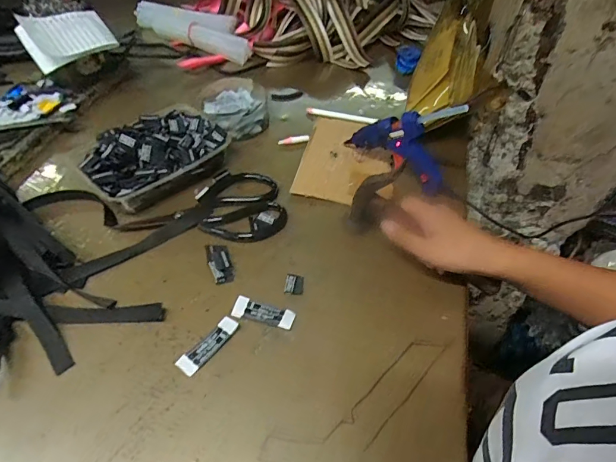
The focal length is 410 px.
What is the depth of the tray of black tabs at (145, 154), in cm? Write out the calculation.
Edges: (95, 187), (215, 123)
True size ≈ 17.1 cm
Apparent size = √((215 - 95)² + (187 - 123)²) = 136 px
Distance = focal length · true size / apparent size = 410 · 17.1 / 136 = 51.6 cm
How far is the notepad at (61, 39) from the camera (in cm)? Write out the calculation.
Edges: (20, 42), (119, 42)
True size ≈ 13.4 cm
Apparent size = 119 - 20 = 99 px
Distance = focal length · true size / apparent size = 410 · 13.4 / 99 = 55.5 cm
